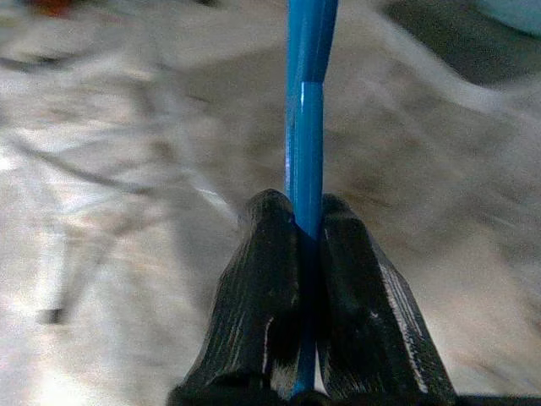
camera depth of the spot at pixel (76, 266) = 85.8 centimetres
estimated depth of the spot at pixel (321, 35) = 7.7 centimetres
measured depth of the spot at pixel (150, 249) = 87.7 centimetres
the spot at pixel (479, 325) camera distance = 81.7 centimetres
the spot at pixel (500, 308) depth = 83.2 centimetres
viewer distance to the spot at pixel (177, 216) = 92.4 centimetres
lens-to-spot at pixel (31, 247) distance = 88.7 centimetres
